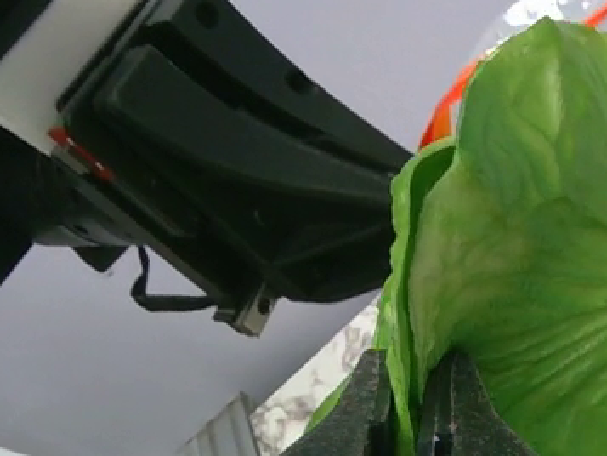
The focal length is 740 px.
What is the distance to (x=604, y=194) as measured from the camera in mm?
133

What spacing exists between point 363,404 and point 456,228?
36mm

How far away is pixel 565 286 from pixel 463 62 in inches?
26.11

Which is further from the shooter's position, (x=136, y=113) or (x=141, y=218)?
(x=141, y=218)

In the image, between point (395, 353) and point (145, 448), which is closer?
point (395, 353)

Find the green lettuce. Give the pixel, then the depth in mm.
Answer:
(578, 269), 133 mm

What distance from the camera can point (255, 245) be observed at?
0.799ft

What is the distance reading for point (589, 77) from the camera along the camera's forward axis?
13.2 cm

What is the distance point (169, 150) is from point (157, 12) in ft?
0.138

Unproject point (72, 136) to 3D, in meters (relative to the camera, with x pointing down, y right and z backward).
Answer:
(-0.024, -0.060, -0.214)

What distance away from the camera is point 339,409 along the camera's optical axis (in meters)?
0.108

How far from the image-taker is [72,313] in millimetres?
756

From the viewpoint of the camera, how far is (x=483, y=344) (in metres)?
0.130

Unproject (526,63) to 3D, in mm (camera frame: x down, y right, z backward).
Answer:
(-30, 40, -130)

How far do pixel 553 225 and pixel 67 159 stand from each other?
144mm

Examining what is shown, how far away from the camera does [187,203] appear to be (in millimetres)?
235

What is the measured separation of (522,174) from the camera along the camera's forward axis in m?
0.128

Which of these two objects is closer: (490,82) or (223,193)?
(490,82)
